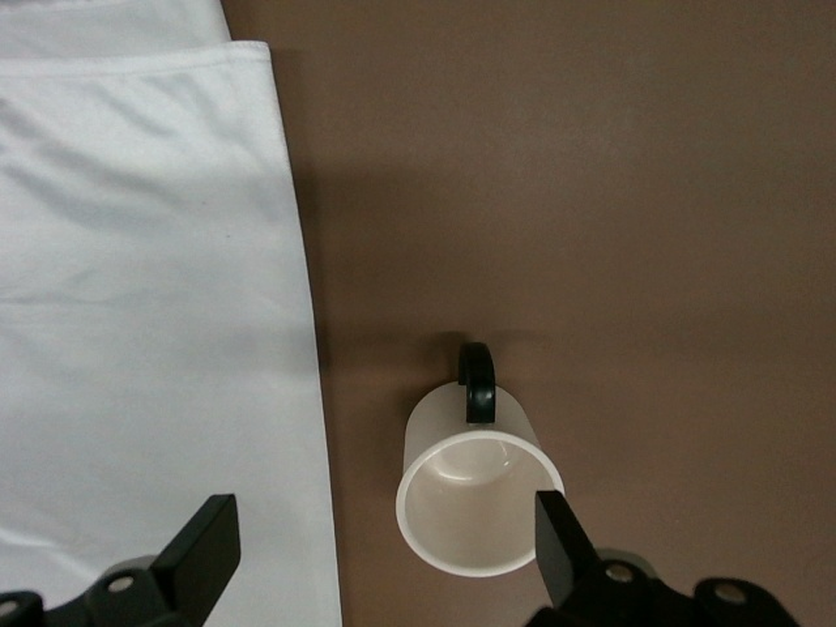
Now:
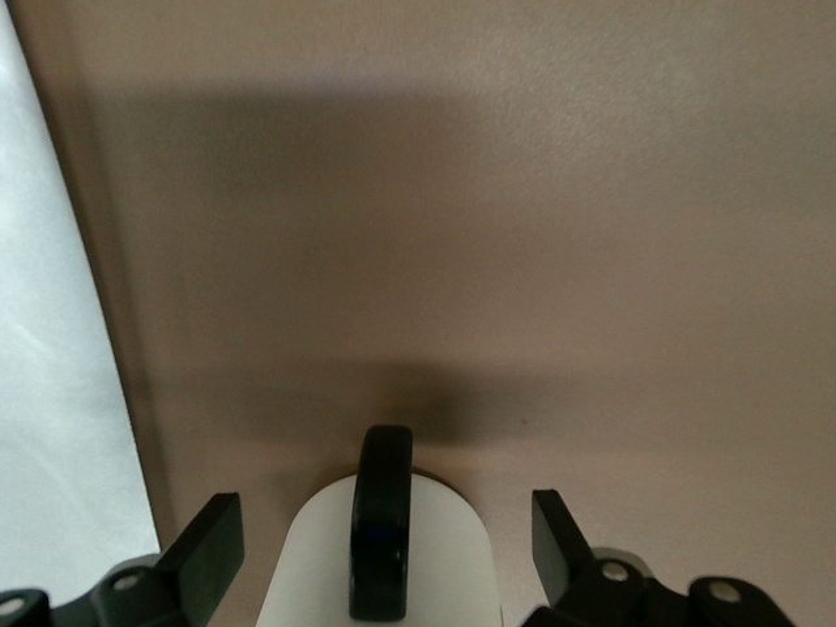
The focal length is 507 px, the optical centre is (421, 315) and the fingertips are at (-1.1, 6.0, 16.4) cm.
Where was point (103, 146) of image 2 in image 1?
[319, 199]
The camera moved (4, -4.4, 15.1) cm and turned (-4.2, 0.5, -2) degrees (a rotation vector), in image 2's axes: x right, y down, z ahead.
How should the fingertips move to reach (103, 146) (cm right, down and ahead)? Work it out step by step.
Match in image 1: (319, 199)
Lens distortion: small
Without the rotation = (319, 199) rotated by (4.2, -0.5, 2) degrees = (317, 155)
Parallax in x = 317 - 103 = 214 px
Pixels from centre = 317 - 421 = -104 px
Depth = (focal length * move right - pixels from centre * move ahead) / parallax = (507 * 4 - (-104) * 15.1) / 214 = (2028 - (-1570.4)) / 214 = 3598.4 / 214 = 16.8 cm
Right of the camera = (x - centre x) * depth / focal length = (103 - 421) * 16.8 / 507 = -10.5 cm
Down from the camera = (y - centre y) * depth / focal length = (146 - 315) * 16.8 / 507 = -5.6 cm
From the fingertips = (right, down, depth) - fingertips = (-10.5, -5.6, 16.8) - (-1.1, 6.0, 16.4) = (-9.4, -11.6, 0.4) cm
Between the fingers? no
